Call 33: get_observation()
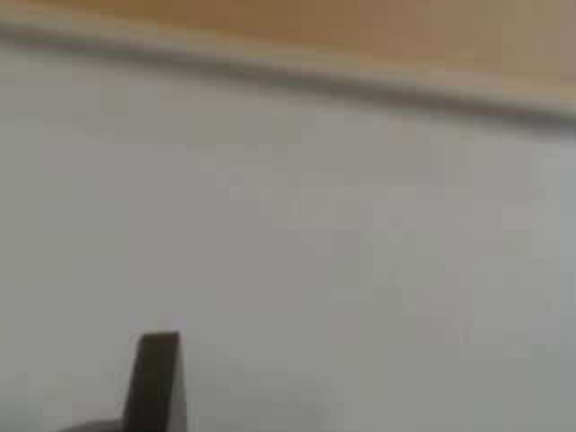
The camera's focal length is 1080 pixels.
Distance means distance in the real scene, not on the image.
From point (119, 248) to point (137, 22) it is 6.8cm.
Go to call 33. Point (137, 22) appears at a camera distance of 32.2cm.
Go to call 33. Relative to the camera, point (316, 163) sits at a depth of 32.8cm.
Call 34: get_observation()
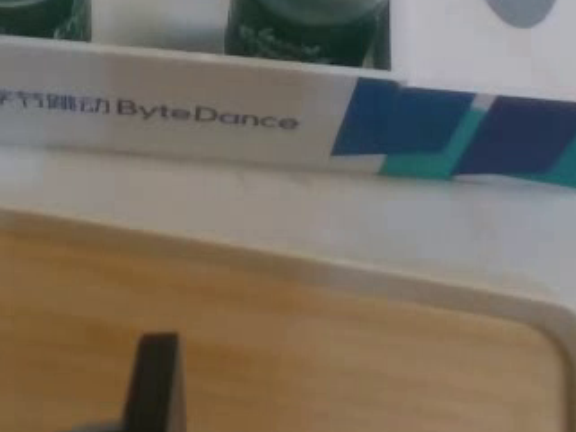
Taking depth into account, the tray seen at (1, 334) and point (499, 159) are 21.8cm apart.
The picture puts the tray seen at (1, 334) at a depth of 42.1cm.
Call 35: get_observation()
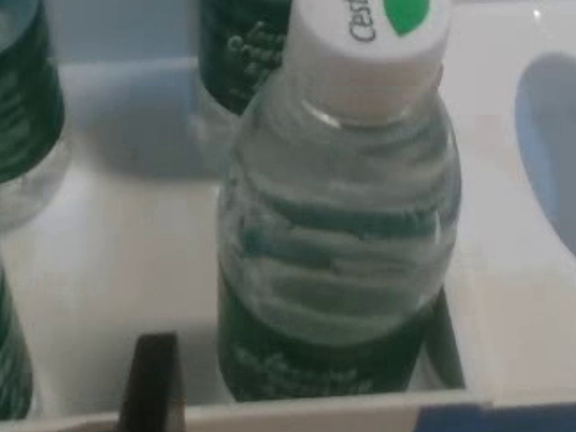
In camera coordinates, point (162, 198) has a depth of 40.7cm.
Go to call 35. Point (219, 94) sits 38.7cm from the camera.
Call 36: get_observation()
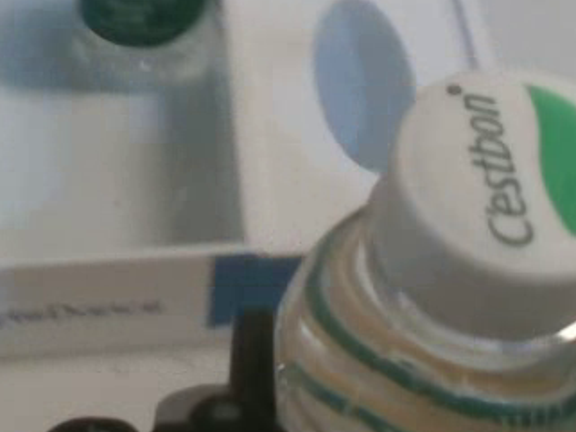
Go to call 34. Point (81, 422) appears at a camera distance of 41.2cm.
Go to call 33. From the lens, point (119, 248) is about 32.2cm away.
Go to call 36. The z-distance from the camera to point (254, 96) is 41.8cm.
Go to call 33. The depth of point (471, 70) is 32.9cm.
